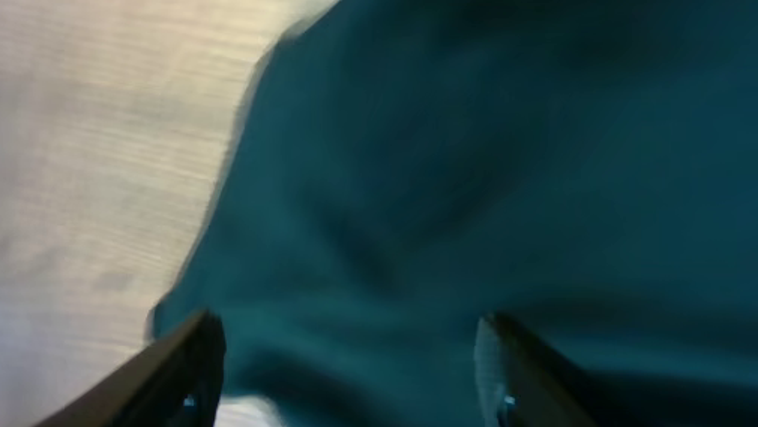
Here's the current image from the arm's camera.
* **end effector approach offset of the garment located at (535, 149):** 6.6 centimeters
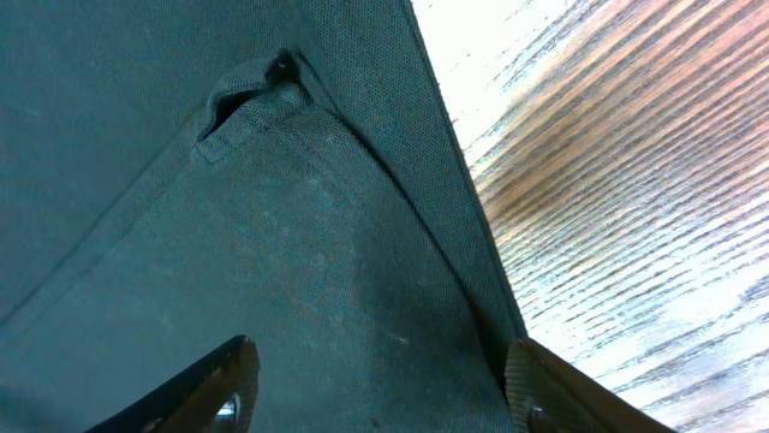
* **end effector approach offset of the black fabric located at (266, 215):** 7.0 centimeters
